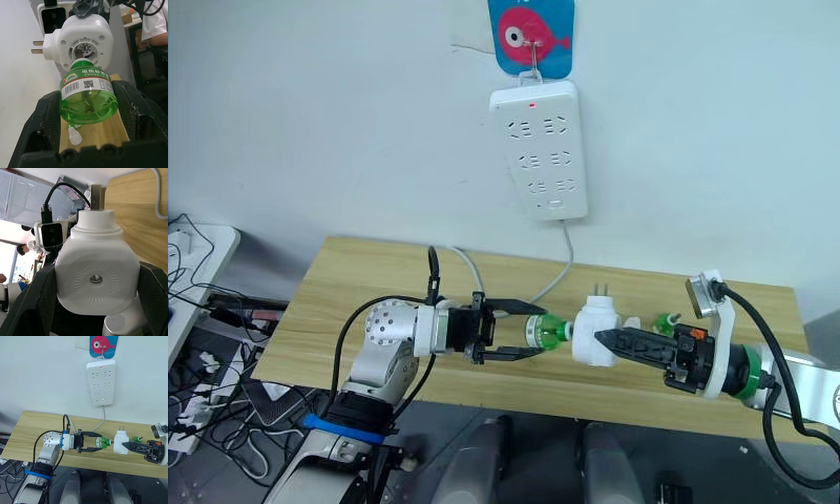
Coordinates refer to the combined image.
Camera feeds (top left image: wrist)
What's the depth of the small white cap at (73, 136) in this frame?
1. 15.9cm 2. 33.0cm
2

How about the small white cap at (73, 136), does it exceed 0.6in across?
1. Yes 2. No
1

